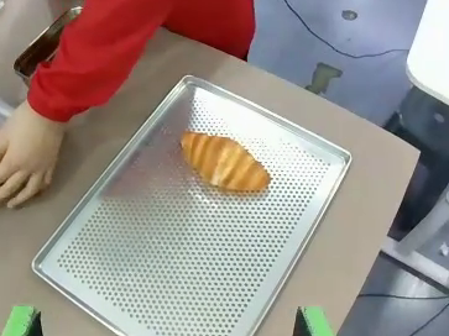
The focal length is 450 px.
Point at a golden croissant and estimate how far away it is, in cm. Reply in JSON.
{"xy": [222, 159], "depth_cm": 62.1}
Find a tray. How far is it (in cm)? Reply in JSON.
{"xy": [181, 263], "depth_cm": 60.5}
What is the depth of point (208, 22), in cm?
79.7
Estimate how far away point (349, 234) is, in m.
0.604
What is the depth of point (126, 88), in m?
0.750
